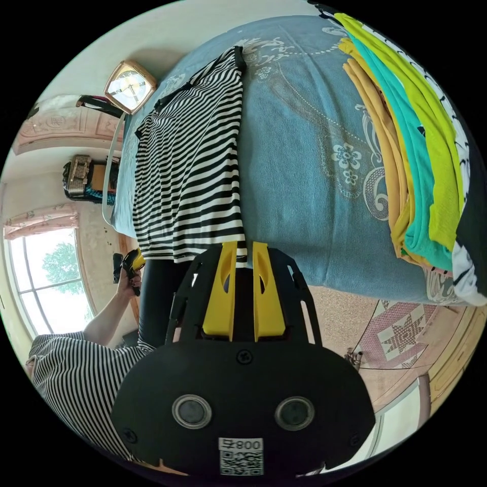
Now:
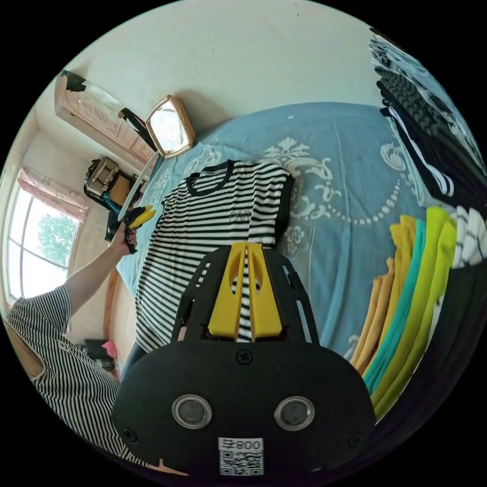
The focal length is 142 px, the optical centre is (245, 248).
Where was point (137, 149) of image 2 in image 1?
[102, 130]
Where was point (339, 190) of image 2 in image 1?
[291, 46]
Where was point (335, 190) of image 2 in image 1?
[288, 46]
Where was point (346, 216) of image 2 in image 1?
[302, 53]
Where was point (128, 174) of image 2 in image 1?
[101, 160]
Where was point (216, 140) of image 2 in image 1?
[177, 71]
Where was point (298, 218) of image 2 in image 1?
[262, 65]
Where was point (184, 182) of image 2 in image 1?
[155, 108]
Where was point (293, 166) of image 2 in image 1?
[250, 48]
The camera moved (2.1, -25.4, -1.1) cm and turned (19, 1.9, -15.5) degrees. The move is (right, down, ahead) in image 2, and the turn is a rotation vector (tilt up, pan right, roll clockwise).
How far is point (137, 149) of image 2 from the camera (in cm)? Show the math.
Match in image 1: (102, 130)
Lens distortion: too large to triangulate
Depth by eye ≈ 121.4 cm
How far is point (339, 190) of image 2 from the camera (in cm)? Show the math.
Match in image 1: (291, 46)
Lens distortion: too large to triangulate
Depth by eye ≈ 25.3 cm
